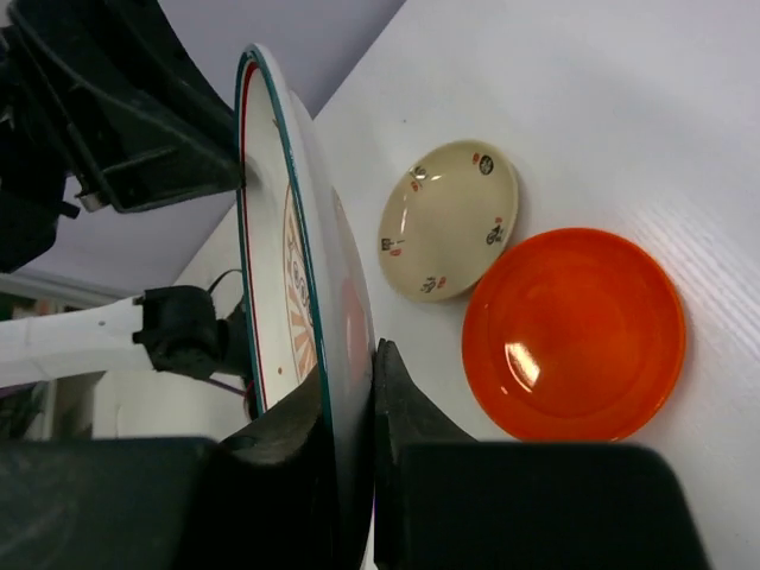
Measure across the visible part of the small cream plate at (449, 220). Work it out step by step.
Physical span ~ 15.2 cm
Edge pixels: (392, 285), (503, 154)
Span in pixels = sqrt((503 - 392)**2 + (285 - 154)**2) = 172 px
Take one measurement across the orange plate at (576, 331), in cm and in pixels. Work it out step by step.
Physical span ~ 15.0 cm
Edge pixels: (462, 334), (685, 334)
Span in pixels = 685 - 462 = 223 px
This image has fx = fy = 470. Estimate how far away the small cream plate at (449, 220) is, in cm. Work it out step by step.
Distance from the camera = focal length * physical span / span in pixels = 470 * 15.2 / 172 = 41.5 cm
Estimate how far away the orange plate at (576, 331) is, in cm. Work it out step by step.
Distance from the camera = focal length * physical span / span in pixels = 470 * 15.0 / 223 = 31.6 cm
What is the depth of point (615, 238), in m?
0.304
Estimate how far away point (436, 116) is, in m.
0.480
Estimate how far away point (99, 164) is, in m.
0.220
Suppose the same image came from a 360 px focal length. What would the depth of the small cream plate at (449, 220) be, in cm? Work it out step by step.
Distance from the camera = focal length * physical span / span in pixels = 360 * 15.2 / 172 = 31.8 cm
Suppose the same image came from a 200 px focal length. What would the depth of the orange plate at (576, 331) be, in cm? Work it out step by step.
Distance from the camera = focal length * physical span / span in pixels = 200 * 15.0 / 223 = 13.5 cm
